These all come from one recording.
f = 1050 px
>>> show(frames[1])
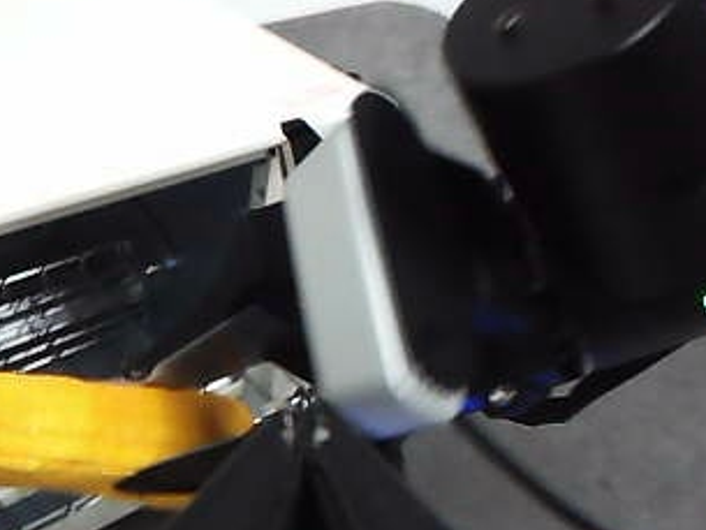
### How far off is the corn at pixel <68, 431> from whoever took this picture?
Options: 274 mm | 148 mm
274 mm

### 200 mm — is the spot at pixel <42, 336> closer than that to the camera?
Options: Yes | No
No

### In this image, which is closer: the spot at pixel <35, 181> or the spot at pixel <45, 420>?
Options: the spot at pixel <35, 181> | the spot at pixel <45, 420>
the spot at pixel <45, 420>

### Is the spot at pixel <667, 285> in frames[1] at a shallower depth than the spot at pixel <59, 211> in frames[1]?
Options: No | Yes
Yes

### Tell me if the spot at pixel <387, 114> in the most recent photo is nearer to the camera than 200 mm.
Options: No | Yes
No

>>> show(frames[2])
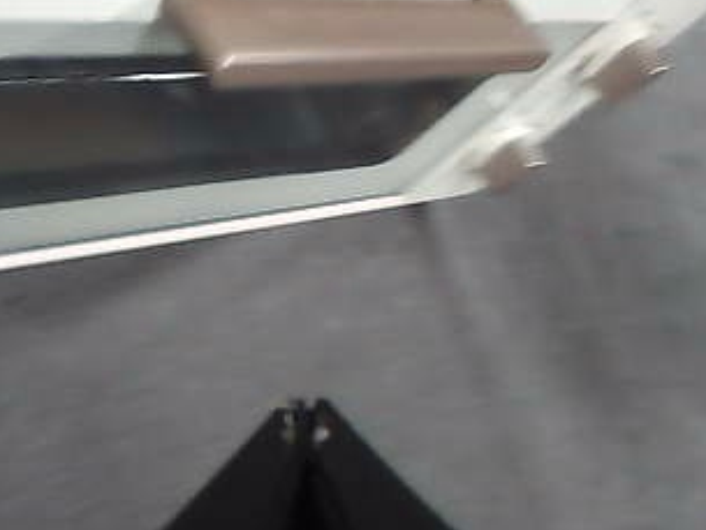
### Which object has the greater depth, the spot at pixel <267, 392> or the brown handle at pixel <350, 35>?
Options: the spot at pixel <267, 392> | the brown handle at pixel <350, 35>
the spot at pixel <267, 392>

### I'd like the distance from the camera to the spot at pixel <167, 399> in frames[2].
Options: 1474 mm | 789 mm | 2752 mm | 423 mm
423 mm

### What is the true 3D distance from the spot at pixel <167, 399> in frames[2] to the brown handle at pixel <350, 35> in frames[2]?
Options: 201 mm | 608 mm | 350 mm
201 mm

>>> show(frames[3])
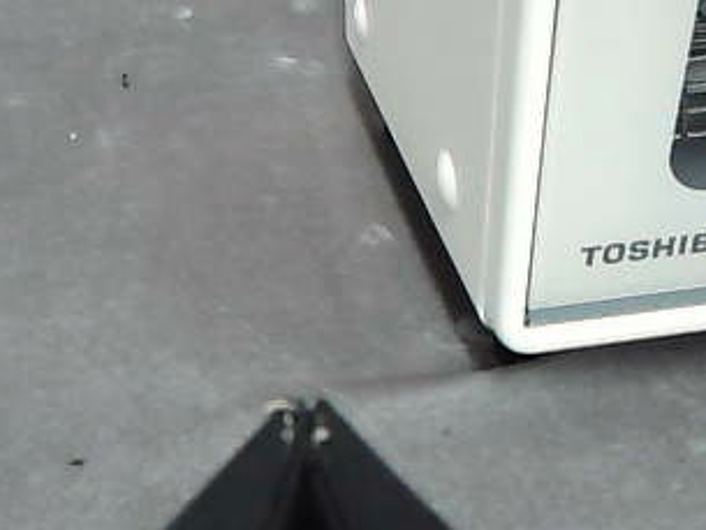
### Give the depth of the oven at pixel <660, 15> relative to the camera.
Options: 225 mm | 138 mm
225 mm

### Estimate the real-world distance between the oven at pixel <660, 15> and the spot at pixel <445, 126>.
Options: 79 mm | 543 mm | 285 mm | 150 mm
79 mm

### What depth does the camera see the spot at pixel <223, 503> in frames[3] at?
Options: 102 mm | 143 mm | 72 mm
102 mm

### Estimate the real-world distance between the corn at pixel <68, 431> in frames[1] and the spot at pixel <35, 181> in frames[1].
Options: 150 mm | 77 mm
150 mm

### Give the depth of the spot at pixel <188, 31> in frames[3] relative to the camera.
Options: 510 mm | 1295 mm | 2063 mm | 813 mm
510 mm

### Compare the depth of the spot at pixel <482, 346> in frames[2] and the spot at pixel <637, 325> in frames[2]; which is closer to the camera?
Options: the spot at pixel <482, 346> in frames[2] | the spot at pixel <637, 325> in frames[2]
the spot at pixel <482, 346> in frames[2]

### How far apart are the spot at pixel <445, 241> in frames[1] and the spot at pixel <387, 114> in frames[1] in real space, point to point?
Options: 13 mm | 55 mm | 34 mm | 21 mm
34 mm

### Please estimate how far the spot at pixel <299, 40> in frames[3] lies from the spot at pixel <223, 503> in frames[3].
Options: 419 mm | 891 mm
419 mm

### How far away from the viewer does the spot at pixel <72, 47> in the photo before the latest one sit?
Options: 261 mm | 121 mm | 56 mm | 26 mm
261 mm

